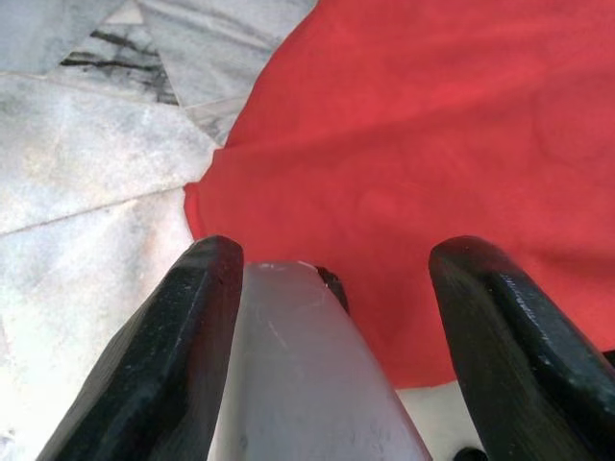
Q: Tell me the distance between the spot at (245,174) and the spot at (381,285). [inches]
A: 7.5 inches
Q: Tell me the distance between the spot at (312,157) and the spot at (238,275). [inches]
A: 10.1 inches
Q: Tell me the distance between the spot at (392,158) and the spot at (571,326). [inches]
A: 9.5 inches
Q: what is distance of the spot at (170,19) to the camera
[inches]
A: 27.1 inches
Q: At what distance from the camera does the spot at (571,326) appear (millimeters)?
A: 61 millimeters
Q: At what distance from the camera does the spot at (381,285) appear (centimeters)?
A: 30.8 centimeters
